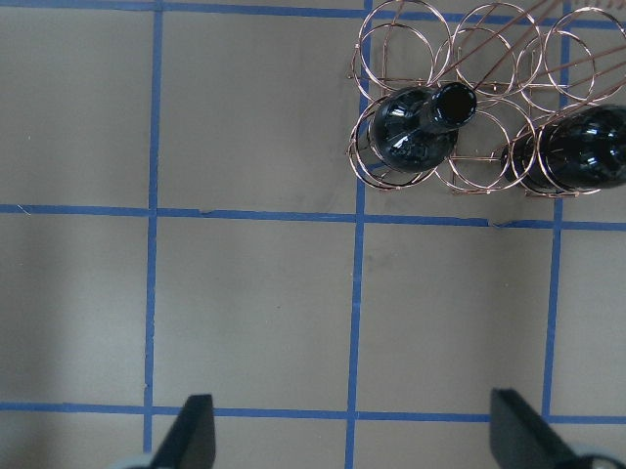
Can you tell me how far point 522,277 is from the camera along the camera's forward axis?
1.790 feet

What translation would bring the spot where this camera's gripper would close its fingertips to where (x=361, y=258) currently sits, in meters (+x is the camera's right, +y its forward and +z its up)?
(0.043, 0.381, 0.029)

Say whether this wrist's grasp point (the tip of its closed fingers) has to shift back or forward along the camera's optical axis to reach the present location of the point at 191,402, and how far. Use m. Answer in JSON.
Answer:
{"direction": "back", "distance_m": 0.022}

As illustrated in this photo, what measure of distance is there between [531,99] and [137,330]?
1.780 ft

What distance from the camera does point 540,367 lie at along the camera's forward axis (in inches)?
21.68

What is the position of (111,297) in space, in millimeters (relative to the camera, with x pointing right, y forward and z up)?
(-242, 540, -75)

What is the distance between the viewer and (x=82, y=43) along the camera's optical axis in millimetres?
525

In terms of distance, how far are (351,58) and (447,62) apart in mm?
111

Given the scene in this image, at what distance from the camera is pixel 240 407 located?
0.55 metres

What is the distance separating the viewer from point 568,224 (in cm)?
54.3

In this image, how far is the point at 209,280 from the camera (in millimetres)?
540

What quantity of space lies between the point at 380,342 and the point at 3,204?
474 mm

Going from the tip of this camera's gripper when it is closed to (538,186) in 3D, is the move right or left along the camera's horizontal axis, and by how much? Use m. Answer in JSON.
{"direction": "right", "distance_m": 0.218}

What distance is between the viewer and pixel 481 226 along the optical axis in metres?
0.54

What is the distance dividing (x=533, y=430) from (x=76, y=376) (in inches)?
22.02

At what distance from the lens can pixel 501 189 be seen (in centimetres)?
47.9

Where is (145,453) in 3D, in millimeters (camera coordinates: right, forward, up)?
(-205, 549, -266)

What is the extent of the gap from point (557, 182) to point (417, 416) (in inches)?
12.43

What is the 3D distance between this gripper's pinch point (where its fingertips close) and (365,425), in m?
0.43

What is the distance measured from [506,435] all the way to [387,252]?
0.41 m

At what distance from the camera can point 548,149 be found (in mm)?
420

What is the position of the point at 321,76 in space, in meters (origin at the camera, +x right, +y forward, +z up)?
(0.007, 0.531, 0.184)
